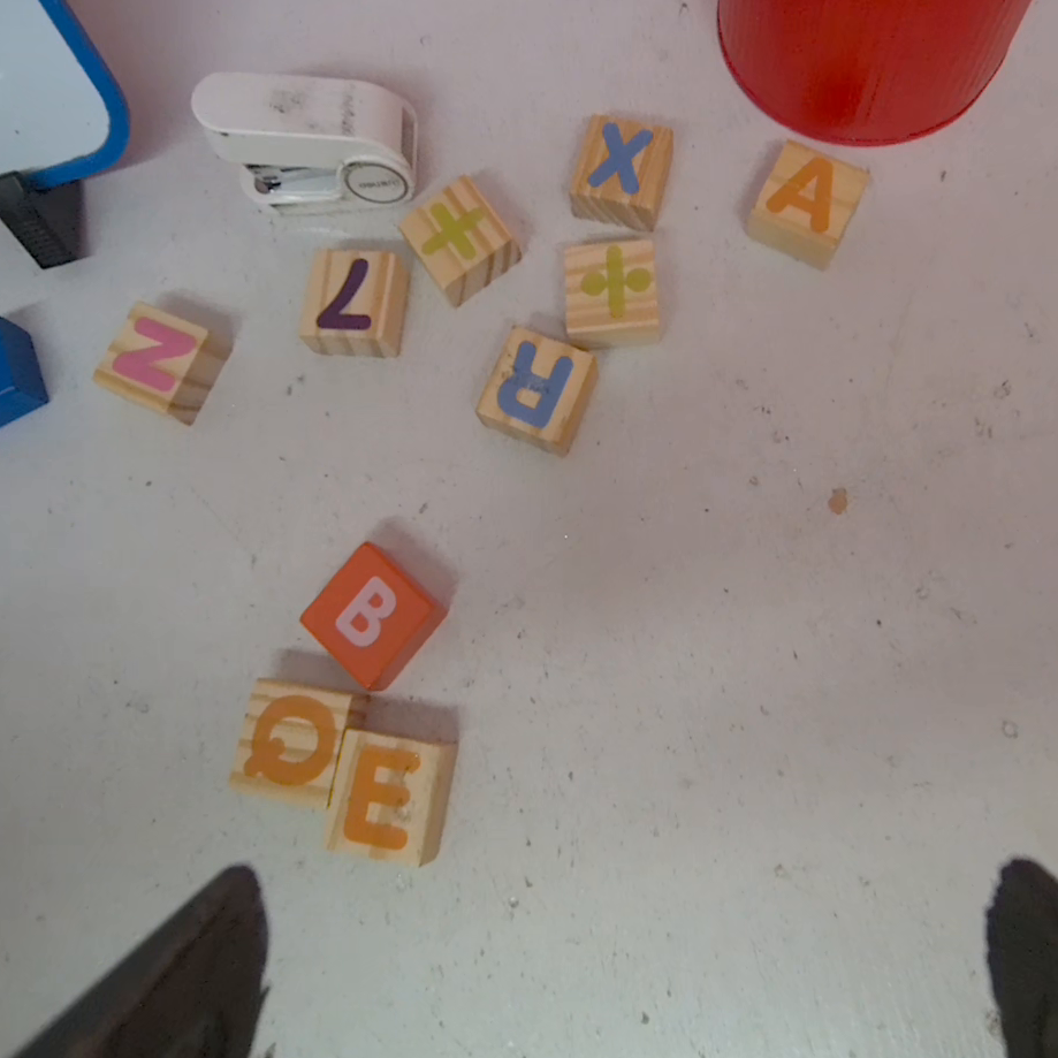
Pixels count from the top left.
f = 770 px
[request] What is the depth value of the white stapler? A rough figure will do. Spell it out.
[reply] ten inches
